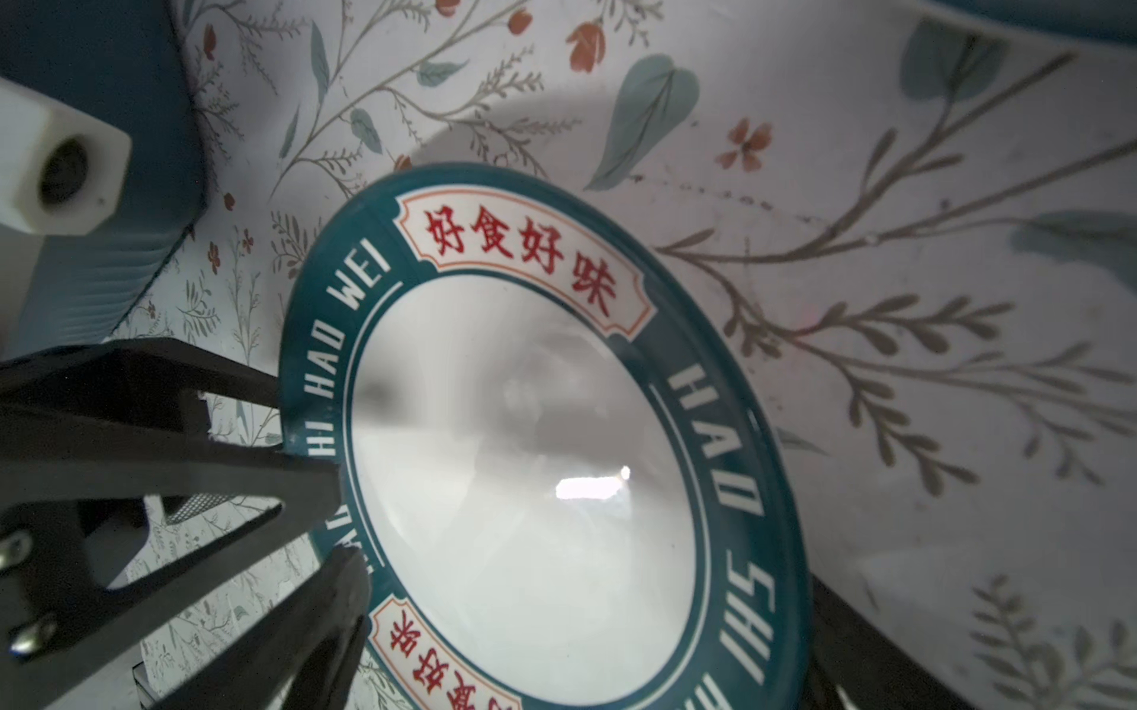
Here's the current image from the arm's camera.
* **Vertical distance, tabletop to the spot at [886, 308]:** 0.0 cm
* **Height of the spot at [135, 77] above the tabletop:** 2.8 cm
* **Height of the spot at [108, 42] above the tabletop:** 3.4 cm
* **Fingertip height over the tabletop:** 2.8 cm
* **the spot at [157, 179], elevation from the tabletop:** 2.6 cm
